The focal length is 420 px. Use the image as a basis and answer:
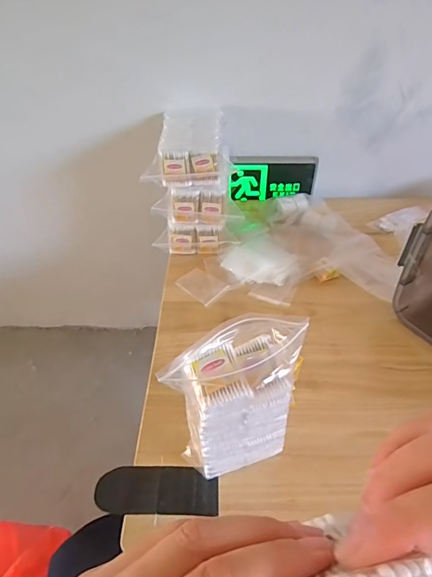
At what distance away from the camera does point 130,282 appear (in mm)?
1871

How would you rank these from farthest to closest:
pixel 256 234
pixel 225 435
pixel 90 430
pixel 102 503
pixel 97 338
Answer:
pixel 97 338 > pixel 90 430 > pixel 256 234 > pixel 102 503 > pixel 225 435

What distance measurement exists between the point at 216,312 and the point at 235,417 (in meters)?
0.323

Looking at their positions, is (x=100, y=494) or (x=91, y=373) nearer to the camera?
(x=100, y=494)

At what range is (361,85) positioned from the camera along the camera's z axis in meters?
0.880

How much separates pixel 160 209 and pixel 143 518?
0.562 metres

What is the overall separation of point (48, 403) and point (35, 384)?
80 mm

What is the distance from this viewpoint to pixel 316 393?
66.3 cm

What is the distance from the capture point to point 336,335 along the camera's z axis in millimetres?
737

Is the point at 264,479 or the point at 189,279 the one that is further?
the point at 189,279

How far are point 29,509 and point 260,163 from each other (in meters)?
1.049

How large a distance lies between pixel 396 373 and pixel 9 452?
1032 millimetres

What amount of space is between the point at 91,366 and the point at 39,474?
325 millimetres

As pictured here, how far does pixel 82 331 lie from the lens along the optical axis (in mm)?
1379

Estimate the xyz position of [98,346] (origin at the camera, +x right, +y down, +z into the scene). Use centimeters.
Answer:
(-38.0, 18.5, 133.9)

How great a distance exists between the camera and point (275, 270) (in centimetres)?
82.4

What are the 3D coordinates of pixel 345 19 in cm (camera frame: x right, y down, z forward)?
(26.7, -55.5, 85.6)

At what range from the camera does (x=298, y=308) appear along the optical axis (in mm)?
785

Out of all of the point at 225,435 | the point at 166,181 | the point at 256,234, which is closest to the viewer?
the point at 225,435

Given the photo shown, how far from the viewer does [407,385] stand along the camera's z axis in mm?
671

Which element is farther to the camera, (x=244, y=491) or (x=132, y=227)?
(x=132, y=227)

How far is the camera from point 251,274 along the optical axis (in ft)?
2.750

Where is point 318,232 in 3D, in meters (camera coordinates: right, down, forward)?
(0.222, -0.121, 0.901)
